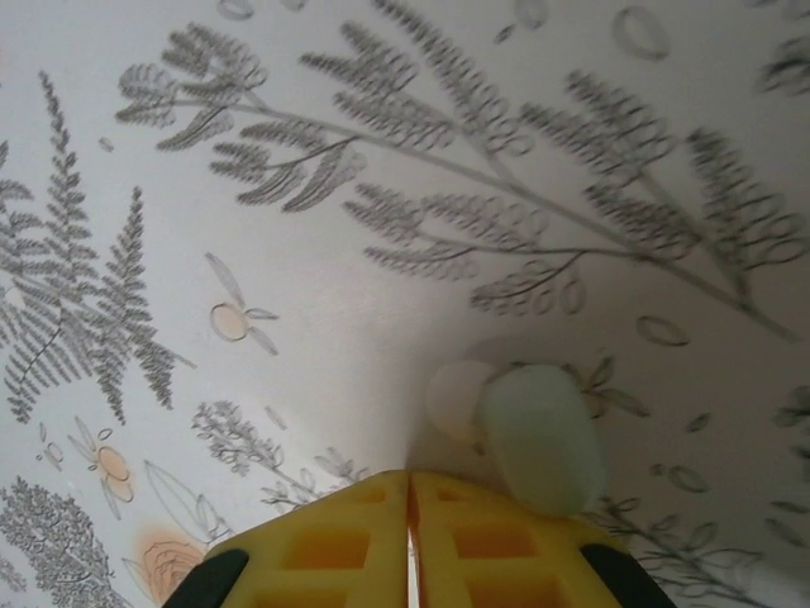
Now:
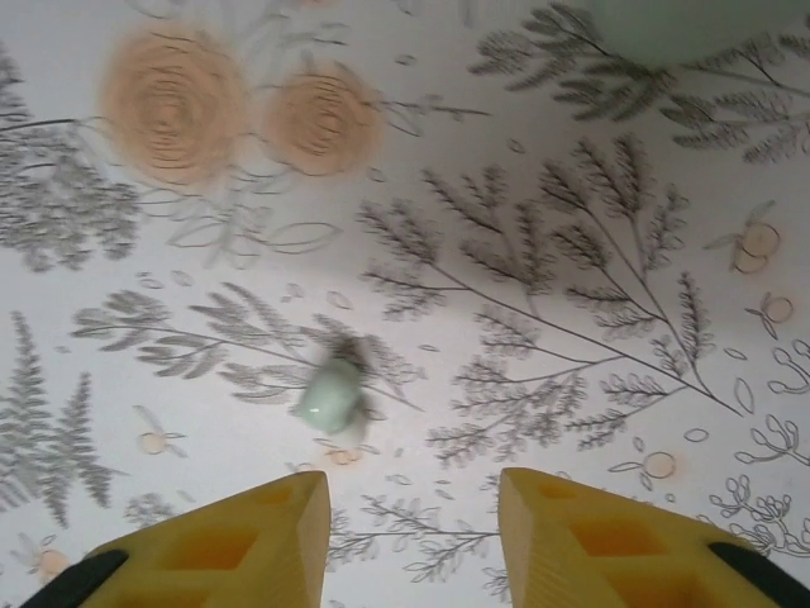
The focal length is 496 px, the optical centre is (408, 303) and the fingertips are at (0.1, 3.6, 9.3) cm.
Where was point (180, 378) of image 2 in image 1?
[277, 209]
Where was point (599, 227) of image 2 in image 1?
out of view
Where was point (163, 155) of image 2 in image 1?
out of view
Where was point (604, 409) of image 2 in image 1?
out of view
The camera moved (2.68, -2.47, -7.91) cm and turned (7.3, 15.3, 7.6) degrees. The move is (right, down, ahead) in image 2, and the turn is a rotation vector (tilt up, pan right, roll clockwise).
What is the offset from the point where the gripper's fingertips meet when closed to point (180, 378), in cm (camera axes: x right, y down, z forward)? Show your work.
In image 1: (277, 209)
Lens distortion: small
Corrected for the turn = (277, 209) rotated by (-7.3, -15.3, -7.6) degrees = (115, 296)
Parallax in y = 296 - 378 = -82 px
Pixels from centre = 296 - 303 = -7 px
Depth = (focal length × move down - pixels from centre × move ahead) / parallax = (496 × (-2.47) - (-7) × (-7.91)) / (-82) = (-1225.12 - 55.37) / (-82) = -1280.49 / (-82) = 15.6 cm
Right of the camera = (x - centre x) × depth / focal length = (180 - 408) × 15.6 / 496 = -7.2 cm
Down from the camera = (y - centre y) × depth / focal length = (378 - 303) × 15.6 / 496 = 2.4 cm
From the fingertips = (right, down, depth) - fingertips = (-7.2, 2.4, 15.6) - (0.1, 3.6, 9.3) = (-7.3, -1.2, 6.3) cm
Would the fingertips close on that exact spot? no
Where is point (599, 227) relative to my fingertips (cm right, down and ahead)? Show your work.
In image 1: out of view, so can't triangulate
Estimated depth ≈ 13.2 cm
Right of the camera = (x - centre x) × depth / focal length = (599 - 408) × 13.2 / 496 = 5.1 cm
Down from the camera = (y - centre y) × depth / focal length = (227 - 303) × 13.2 / 496 = -2.0 cm
From the fingertips = (right, down, depth) - fingertips = (5.1, -2.0, 13.2) - (0.1, 3.6, 9.3) = (5.0, -5.6, 3.9) cm
Would the fingertips close on that exact spot? no
